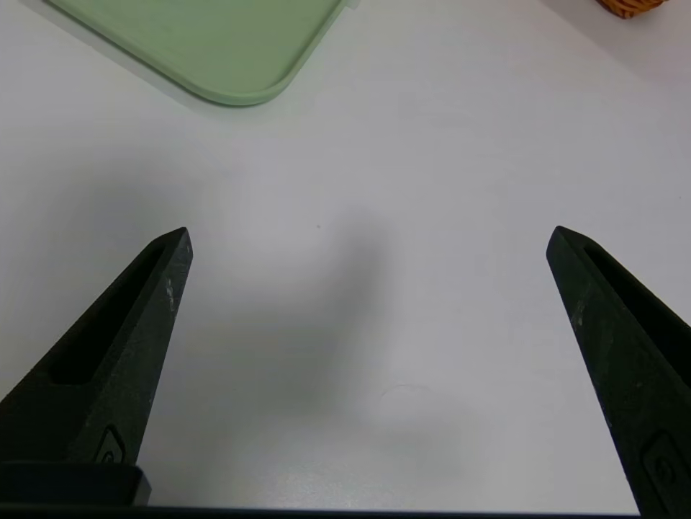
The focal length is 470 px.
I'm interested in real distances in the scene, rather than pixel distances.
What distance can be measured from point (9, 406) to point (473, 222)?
223mm

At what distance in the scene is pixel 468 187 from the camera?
25.6 centimetres

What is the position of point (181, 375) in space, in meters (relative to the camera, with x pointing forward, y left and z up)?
(0.178, 0.064, -0.045)

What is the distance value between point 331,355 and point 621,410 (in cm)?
13.1

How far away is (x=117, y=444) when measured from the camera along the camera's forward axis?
0.07 metres

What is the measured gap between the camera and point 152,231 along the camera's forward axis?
19.0 centimetres

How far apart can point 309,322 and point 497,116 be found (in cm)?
17.2

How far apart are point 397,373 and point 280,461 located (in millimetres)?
63

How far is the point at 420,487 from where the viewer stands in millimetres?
200

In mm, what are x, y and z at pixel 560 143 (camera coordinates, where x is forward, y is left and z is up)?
(292, -132, 72)

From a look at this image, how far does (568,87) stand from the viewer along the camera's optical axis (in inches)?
12.22

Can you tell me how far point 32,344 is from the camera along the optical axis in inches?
6.43

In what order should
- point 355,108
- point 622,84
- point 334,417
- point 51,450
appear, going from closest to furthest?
point 51,450, point 334,417, point 355,108, point 622,84

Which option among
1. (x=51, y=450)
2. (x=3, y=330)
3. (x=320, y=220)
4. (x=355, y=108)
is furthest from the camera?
(x=355, y=108)

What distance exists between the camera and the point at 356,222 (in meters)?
0.23

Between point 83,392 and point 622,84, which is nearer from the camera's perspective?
point 83,392

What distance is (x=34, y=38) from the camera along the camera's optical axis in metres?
0.20

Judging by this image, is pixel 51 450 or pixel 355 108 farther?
pixel 355 108

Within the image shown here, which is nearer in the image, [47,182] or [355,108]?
[47,182]

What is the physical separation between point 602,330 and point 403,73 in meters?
0.21

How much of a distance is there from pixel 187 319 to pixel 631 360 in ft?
0.50

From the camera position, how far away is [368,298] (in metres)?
0.22

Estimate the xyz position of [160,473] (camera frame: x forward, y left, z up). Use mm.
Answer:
(166, 67, -78)
